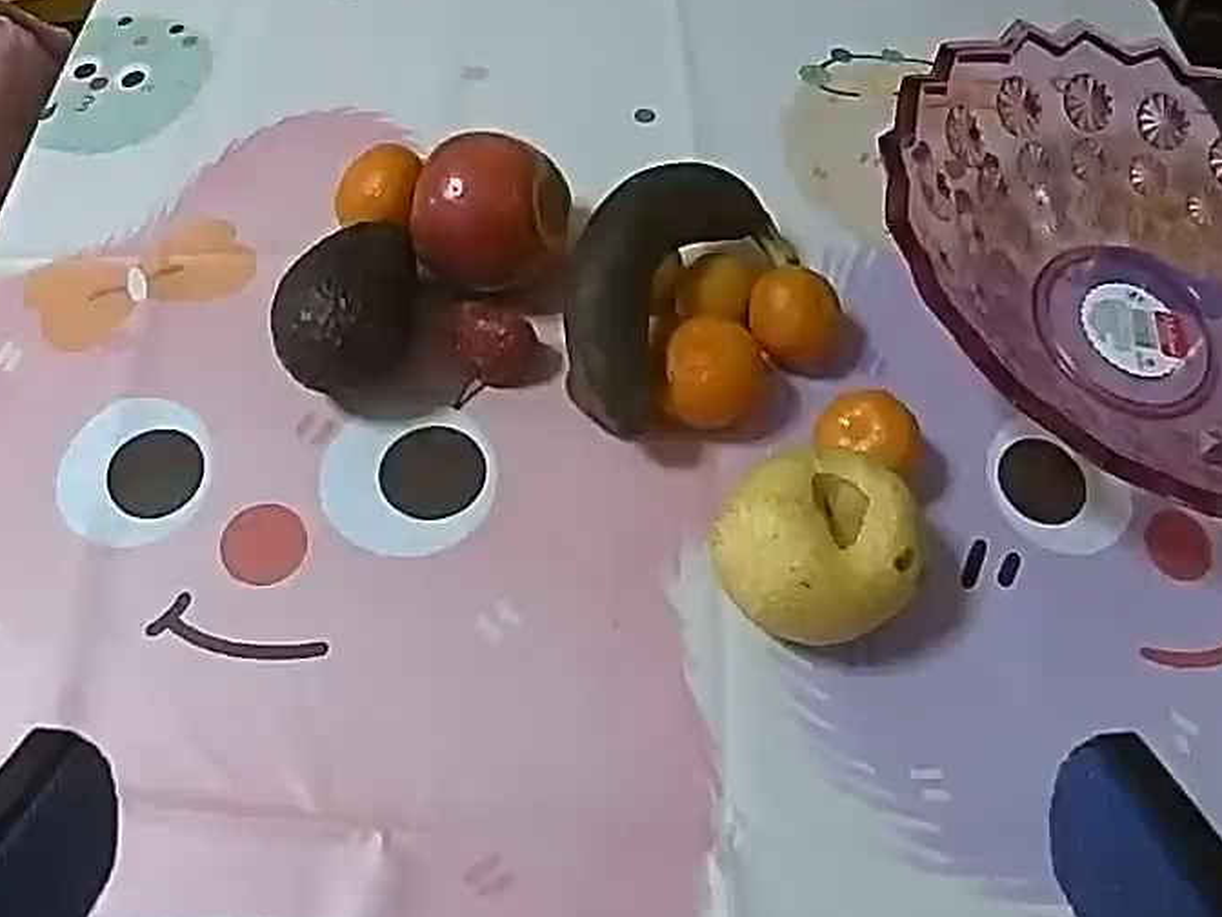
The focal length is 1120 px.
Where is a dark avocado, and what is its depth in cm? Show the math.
Location: (346, 317)
Edge pixels: (305, 388), (400, 225)
Apparent span = sqrt((400 - 305)^2 + (388 - 225)^2) = 189 px
Actual span ≈ 7.6 cm
Depth = focal length * actual span / apparent span = 1120 * 7.6 / 189 = 45.0 cm
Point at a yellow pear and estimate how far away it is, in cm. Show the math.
Location: (819, 550)
Edge pixels: (708, 547), (924, 547)
Apparent span = 924 - 708 = 216 px
Actual span ≈ 7.2 cm
Depth = focal length * actual span / apparent span = 1120 * 7.2 / 216 = 37.3 cm
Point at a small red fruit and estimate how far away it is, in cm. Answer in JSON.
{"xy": [491, 344], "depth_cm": 43.4}
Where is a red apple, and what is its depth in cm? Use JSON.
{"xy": [491, 213], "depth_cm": 43.0}
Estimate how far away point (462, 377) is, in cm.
45.2
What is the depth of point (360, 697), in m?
0.38
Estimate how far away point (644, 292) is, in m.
0.41
